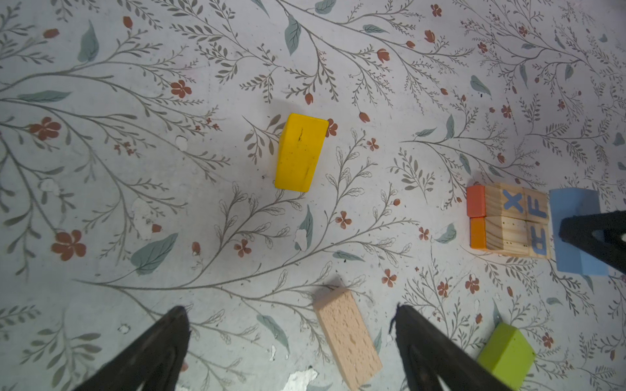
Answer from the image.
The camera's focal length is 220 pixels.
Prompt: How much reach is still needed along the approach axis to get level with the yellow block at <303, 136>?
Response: Around 9.8 centimeters to go.

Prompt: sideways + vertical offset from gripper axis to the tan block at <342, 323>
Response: The in-plane displacement from the gripper axis to the tan block at <342, 323> amounts to 3.7 centimeters right and 6.6 centimeters down.

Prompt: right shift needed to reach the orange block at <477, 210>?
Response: Yes.

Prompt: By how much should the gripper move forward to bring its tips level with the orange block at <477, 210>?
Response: Approx. 12.3 centimeters.

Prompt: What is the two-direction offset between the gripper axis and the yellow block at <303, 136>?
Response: The gripper should go 0.8 centimeters right and 5.1 centimeters up.

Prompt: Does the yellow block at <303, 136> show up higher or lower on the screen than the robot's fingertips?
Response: The yellow block at <303, 136> is higher in the image.

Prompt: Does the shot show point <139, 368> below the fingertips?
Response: Yes.

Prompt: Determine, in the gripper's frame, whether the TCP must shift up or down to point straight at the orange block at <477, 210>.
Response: To aim directly at the orange block at <477, 210>, the end effector must shift, in its own frame, down.

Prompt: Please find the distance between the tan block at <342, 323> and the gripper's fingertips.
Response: I'd put it at 8.7 centimeters.

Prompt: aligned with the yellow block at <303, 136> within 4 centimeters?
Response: No.

